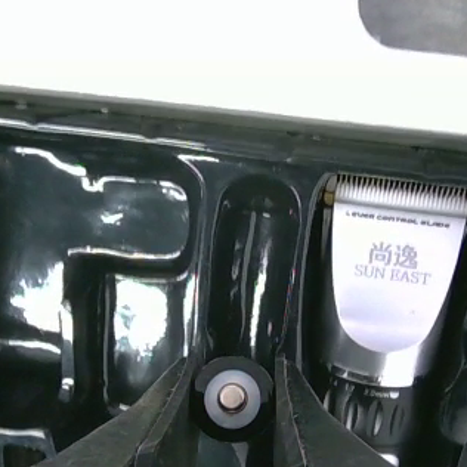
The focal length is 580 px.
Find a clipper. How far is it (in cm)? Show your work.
Pixel: (398, 231)
Edges: (326, 300), (440, 328)
Apparent size = √((440 − 326)² + (328 − 300)²) = 117 px
Physical size ≈ 3.4 cm
Depth = focal length × physical size ÷ apparent size = 580 × 3.4 ÷ 117 = 16.9 cm
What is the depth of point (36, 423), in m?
0.190
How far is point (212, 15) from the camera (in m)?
0.138
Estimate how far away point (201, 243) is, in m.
0.164
